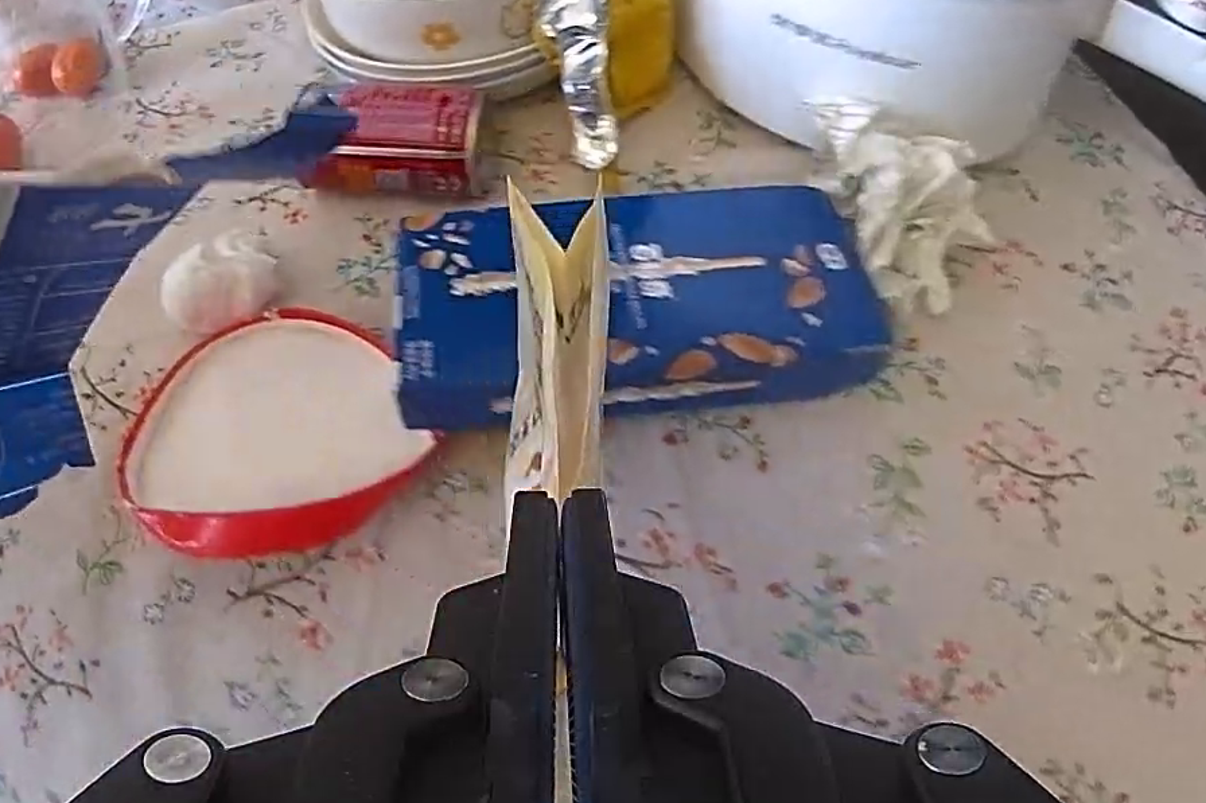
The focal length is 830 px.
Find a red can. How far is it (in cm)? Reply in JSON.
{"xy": [415, 143], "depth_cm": 34.3}
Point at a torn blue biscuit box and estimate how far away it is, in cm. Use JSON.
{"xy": [743, 295], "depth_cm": 29.9}
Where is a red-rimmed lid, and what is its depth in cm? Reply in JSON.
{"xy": [220, 471], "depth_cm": 29.2}
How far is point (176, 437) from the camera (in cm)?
30.1
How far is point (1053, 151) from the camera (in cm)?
38.6
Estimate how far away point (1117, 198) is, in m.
0.365
